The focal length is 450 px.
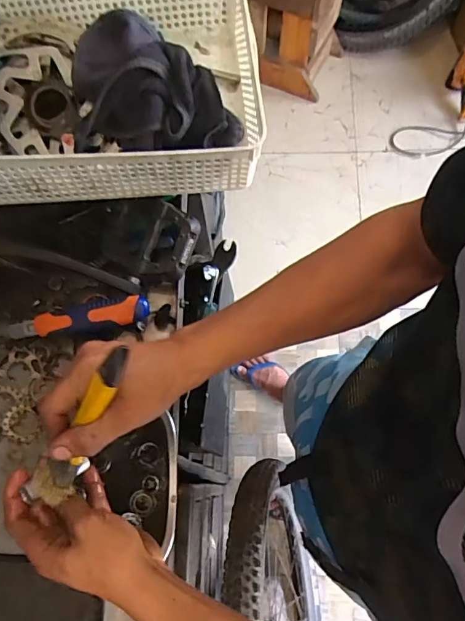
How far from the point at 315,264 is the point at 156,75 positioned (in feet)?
0.840

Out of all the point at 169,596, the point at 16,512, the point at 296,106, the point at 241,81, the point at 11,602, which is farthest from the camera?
the point at 296,106

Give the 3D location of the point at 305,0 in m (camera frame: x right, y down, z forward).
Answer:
(0.217, -0.910, 1.475)

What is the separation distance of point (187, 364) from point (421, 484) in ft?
0.659

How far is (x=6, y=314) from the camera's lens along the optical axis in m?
0.586

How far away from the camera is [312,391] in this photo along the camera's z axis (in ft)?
2.211

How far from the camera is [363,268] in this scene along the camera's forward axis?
38.8cm

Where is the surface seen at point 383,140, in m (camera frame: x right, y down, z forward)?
(0.531, -0.587, 1.687)

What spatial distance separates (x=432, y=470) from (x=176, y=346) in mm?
218

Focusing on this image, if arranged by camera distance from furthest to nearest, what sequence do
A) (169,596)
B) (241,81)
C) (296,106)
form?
(296,106) → (241,81) → (169,596)

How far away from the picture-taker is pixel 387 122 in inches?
67.31

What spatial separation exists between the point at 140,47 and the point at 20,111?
0.486 ft

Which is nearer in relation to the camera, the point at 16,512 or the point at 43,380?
the point at 16,512

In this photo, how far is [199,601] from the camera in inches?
13.11

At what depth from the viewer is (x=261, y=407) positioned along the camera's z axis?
1.368 metres

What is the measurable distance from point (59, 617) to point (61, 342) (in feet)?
1.037

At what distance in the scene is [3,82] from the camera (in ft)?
1.679

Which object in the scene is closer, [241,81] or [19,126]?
[19,126]

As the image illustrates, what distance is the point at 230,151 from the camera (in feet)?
1.537

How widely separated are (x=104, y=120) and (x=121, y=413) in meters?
0.327

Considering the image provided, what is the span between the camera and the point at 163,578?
33.9 cm

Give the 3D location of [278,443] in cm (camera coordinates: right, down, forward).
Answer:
(13.7, 39.5, 130.4)

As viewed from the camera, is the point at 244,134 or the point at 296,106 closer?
the point at 244,134
